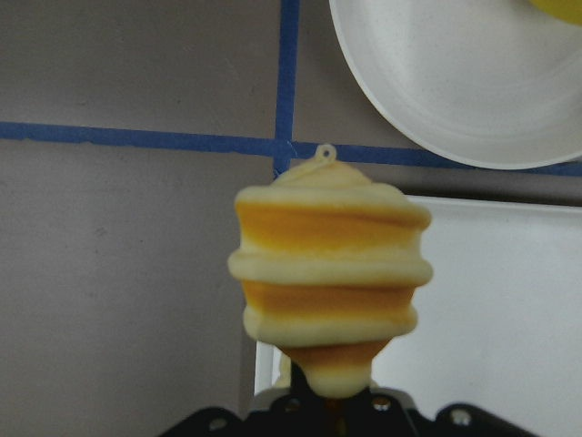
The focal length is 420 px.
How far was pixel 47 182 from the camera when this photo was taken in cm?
25.8

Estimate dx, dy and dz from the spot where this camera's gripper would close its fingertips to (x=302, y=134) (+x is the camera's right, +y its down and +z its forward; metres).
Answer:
(-0.006, -0.107, 0.088)

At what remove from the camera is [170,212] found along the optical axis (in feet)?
0.864

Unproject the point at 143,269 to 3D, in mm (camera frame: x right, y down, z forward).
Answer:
(-97, 33, 275)

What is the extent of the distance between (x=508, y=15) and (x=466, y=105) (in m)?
0.050

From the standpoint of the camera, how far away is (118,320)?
28.6 cm

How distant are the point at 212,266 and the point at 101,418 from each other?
0.151 metres

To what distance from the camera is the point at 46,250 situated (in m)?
0.272

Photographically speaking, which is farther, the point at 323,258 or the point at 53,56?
the point at 53,56

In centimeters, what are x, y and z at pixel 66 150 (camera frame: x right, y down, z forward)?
(-13.5, -4.1, 25.2)

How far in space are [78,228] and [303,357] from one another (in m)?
0.200

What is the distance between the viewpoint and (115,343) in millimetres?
291

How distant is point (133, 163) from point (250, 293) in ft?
0.530

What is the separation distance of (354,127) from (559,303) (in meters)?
0.179

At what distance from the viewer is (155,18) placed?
0.231 m

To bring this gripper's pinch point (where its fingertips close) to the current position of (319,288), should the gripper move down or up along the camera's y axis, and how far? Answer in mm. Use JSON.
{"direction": "up", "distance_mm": 38}

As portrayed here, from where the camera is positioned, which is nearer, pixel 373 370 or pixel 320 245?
pixel 320 245

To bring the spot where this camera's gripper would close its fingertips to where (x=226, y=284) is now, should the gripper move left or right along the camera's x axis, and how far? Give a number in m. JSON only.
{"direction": "left", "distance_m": 0.055}

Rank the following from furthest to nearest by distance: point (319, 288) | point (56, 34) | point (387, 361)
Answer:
point (387, 361), point (56, 34), point (319, 288)

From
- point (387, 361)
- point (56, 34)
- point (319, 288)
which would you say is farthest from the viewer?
point (387, 361)

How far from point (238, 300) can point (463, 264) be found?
0.147 metres

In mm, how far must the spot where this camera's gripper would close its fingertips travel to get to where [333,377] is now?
36

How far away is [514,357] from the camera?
288 millimetres

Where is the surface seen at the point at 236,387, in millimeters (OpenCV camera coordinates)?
(-40, 120, 301)

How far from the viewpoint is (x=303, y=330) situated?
0.121m

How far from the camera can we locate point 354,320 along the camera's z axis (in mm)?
123
